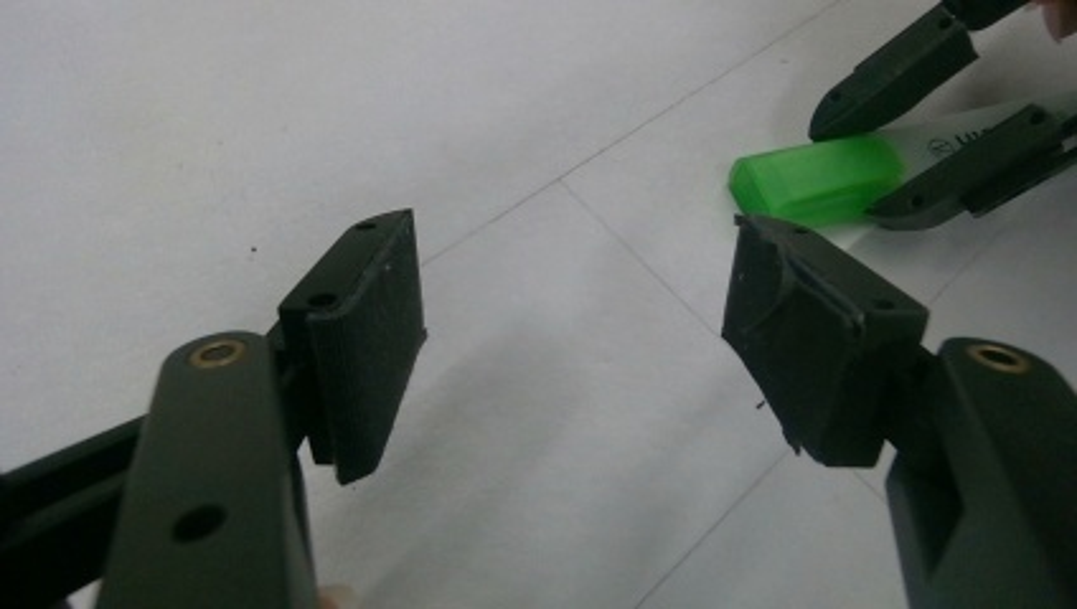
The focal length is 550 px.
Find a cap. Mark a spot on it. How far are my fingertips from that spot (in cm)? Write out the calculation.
Where the fingertips would meet: pixel (563, 280), depth ~ 10.8 cm
Cap: pixel (821, 178), depth ~ 14.6 cm
Forward = object depth - fingertip depth = 14.6 - 10.8 = 3.8 cm
Right of the fingertips ~ 7.0 cm
Down from the fingertips ~ -2.9 cm
Total distance = sqrt(forward**2 + right**2 + down**2) = sqrt(3.8**2 + 7.0**2 + (-2.9)**2) = 8.5 cm
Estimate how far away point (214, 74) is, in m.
0.17
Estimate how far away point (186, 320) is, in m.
0.14
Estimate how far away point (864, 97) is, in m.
0.15
